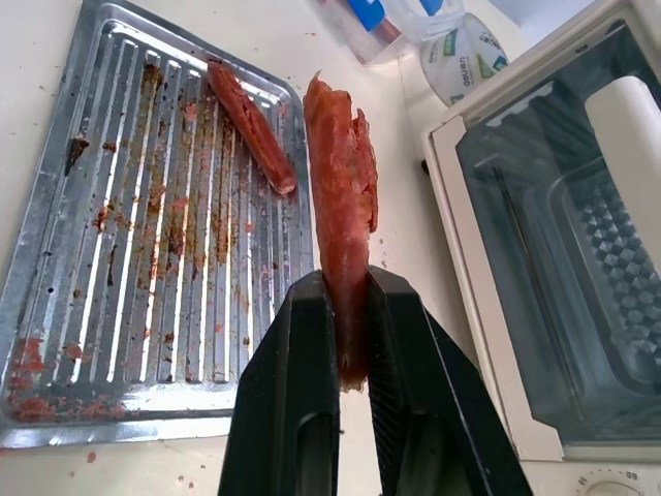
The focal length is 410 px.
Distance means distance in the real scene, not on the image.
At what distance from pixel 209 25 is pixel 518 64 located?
0.731 ft

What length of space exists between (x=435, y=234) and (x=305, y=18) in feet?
0.739

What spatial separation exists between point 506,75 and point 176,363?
295 mm

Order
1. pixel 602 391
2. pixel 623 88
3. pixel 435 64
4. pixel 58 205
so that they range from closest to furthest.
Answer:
pixel 58 205
pixel 623 88
pixel 602 391
pixel 435 64

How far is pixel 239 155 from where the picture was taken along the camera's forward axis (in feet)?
0.827

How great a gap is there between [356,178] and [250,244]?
14.7cm

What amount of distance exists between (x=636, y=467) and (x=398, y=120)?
31.4cm

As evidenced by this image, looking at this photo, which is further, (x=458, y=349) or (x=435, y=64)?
(x=435, y=64)

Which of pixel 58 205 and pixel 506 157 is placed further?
pixel 506 157

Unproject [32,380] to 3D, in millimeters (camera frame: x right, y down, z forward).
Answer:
(-113, 51, 154)

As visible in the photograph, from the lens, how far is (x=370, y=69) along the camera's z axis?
0.398 meters

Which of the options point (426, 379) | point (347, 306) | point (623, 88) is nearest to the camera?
point (426, 379)

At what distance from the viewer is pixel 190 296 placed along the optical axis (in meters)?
0.204

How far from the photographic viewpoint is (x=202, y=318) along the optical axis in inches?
7.99

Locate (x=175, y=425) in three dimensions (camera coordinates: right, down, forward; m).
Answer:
(-0.066, 0.077, 0.175)

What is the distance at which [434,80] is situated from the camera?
17.86 inches

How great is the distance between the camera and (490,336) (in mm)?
295

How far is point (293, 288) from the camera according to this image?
0.083 meters

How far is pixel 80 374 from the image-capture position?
0.164m

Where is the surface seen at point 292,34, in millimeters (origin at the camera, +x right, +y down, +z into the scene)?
(-29, -181, 344)

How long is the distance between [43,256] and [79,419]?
0.068 meters

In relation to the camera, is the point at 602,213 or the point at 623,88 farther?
the point at 602,213

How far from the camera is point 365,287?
3.53 inches
